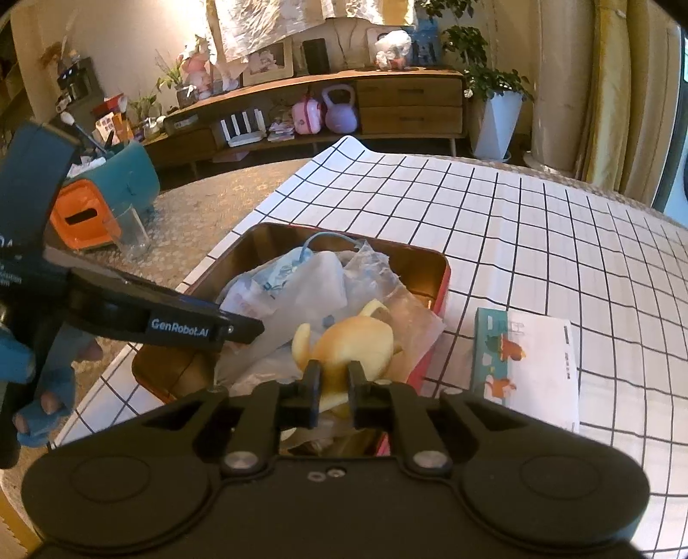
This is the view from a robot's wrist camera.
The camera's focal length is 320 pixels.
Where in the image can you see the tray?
443,275
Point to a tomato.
Not visible
